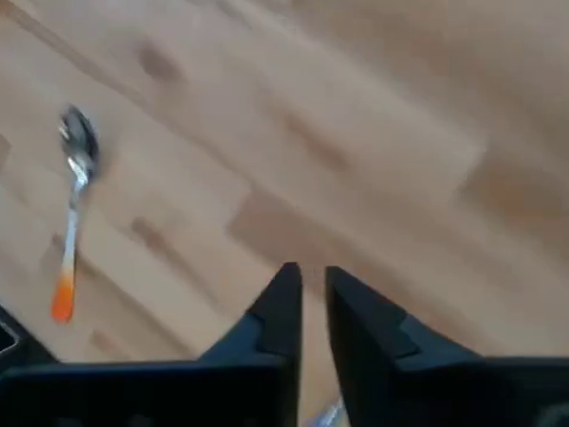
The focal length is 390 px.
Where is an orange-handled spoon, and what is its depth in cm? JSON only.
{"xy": [78, 135], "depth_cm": 28.9}
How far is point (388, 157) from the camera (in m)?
0.225
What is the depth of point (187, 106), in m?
0.261
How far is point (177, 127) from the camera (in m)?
0.265
